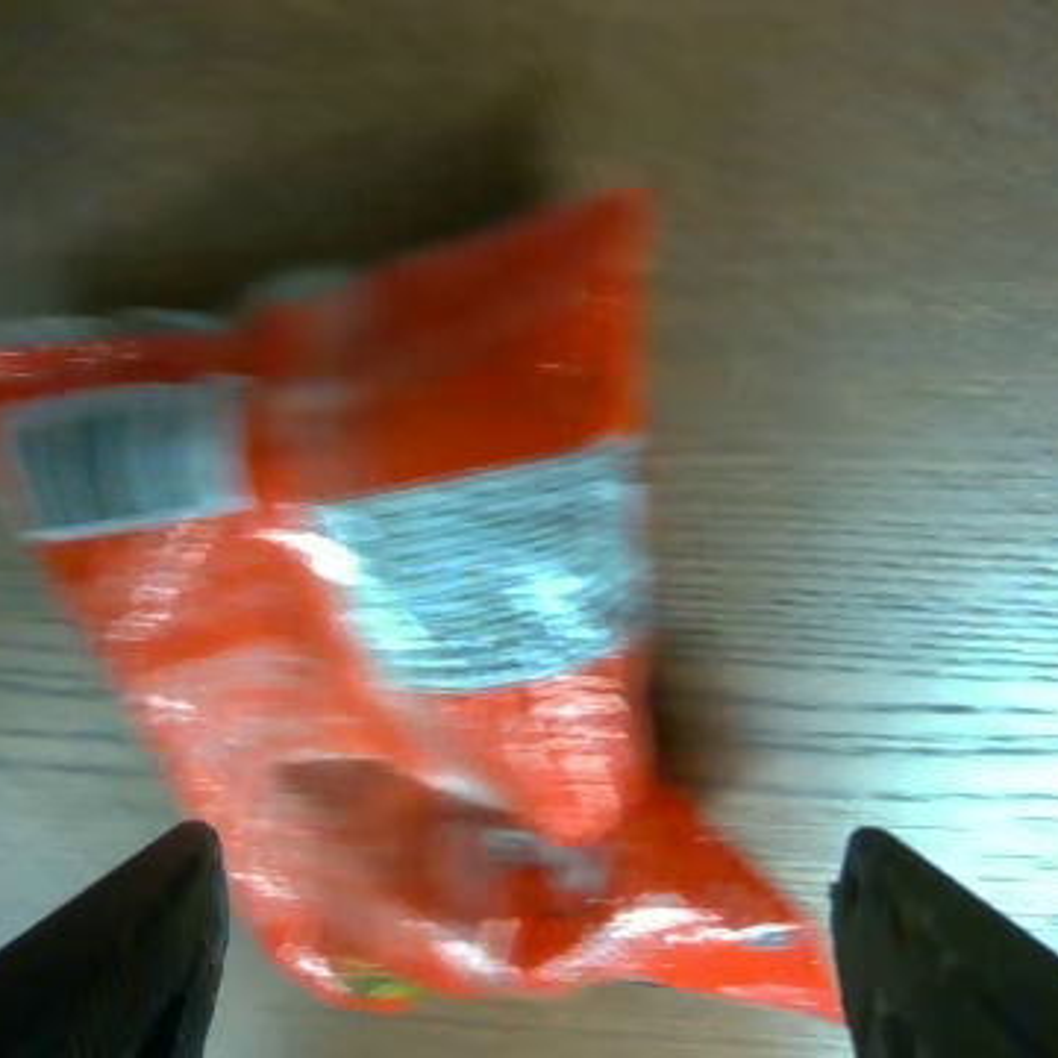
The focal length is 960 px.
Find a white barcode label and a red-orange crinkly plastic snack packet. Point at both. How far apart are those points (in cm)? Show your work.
White barcode label: at (127, 451), depth ≈ 12.9 cm
Red-orange crinkly plastic snack packet: at (315, 486), depth ≈ 12.2 cm
Difference in the image plane ≈ 2.7 cm
Depth difference = 12.9 - 12.2 = 0.7 cm
Distance = √(difference in the image plane² + depth difference²) = √(2.7² + 0.7²) = 2.8 cm
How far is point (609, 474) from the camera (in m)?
0.12
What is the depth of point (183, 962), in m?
0.08
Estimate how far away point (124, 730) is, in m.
0.19
